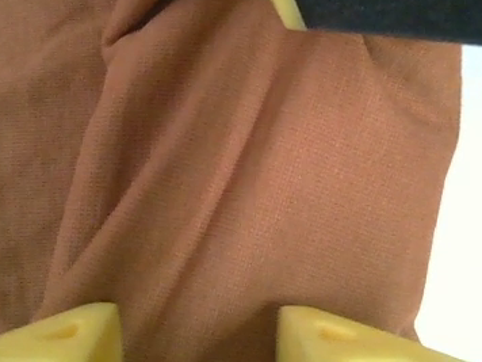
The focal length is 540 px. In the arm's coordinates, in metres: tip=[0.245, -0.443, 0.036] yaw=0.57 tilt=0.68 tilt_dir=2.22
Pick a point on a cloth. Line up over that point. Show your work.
Cloth: pixel (224, 202)
Spot straight below the gripper: (206, 316)
Error right in the picture ≈ 0.003 m
Error up in the picture ≈ 0.022 m
Picture right, in the arm's axes = (cos(yaw), sin(yaw)) = (cos(0.57), sin(0.57)) = (0.842, 0.540)
Picture up, in the arm's axes = (-sin(yaw), cos(yaw)) = (-0.540, 0.842)
Move = error right × picture right + error up × picture up = 0.003 × (0.842, 0.540) + 0.022 × (-0.540, 0.842) = (-0.009, 0.020) m
New position = tip + move = (0.245, -0.443) + (-0.009, 0.020) = (0.236, -0.423) m
Length of the move = √((-0.009)² + 0.020²) = 0.022 m
Lined up before moving (within 0.02 m)? 0.022 ≥ 0.02, so no
